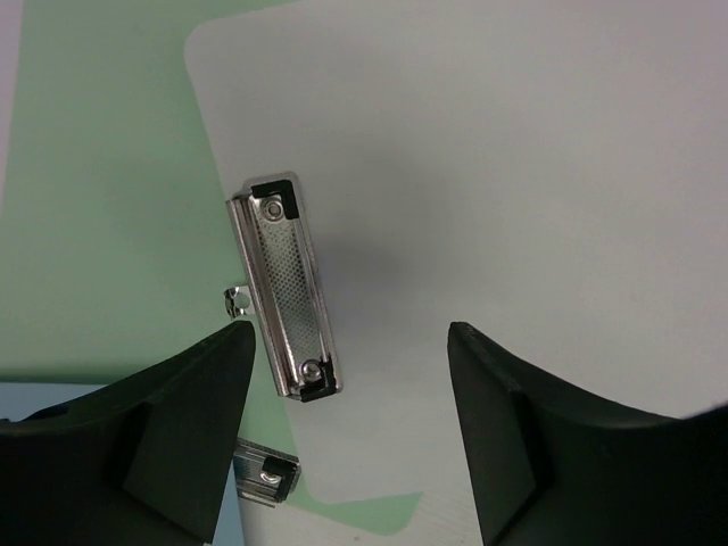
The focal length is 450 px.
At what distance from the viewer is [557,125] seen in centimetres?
16.8

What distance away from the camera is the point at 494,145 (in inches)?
6.71

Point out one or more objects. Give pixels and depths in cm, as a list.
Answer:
- metal clip [282,284]: 18.7 cm

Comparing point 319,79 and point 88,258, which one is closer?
point 319,79

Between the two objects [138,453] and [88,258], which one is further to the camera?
[88,258]

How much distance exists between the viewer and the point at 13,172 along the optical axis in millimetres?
184

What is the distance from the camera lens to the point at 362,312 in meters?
0.192

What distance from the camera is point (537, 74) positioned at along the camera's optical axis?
6.42 inches

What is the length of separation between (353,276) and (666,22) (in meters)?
0.148

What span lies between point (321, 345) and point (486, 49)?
0.134 meters

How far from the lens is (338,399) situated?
0.204 m

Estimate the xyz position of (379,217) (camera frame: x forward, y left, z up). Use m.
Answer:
(0.180, -0.005, 0.025)

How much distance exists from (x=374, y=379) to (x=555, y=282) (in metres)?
0.088

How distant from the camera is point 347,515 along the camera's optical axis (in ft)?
0.731

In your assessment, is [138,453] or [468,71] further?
[468,71]

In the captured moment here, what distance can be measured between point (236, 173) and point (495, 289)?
0.382ft

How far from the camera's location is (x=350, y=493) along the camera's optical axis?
0.217 meters

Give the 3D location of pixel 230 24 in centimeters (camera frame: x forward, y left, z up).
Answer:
(16.4, 5.1, 9.5)
